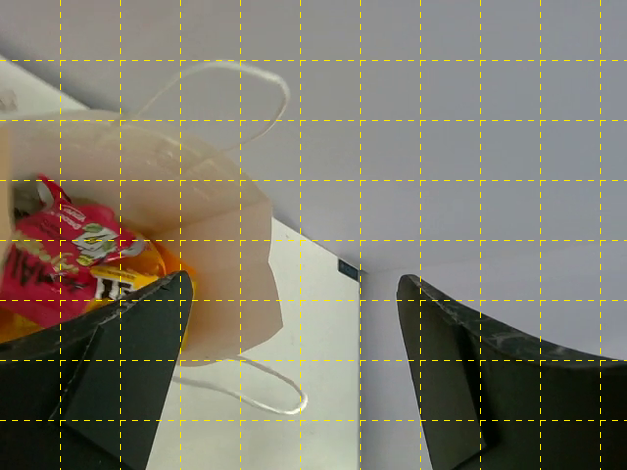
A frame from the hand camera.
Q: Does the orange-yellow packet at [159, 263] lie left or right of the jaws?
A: Left
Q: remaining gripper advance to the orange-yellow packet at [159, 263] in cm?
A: 10.7 centimeters
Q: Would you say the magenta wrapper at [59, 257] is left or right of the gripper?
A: Left
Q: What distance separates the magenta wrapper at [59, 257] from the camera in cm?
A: 25.6 centimeters
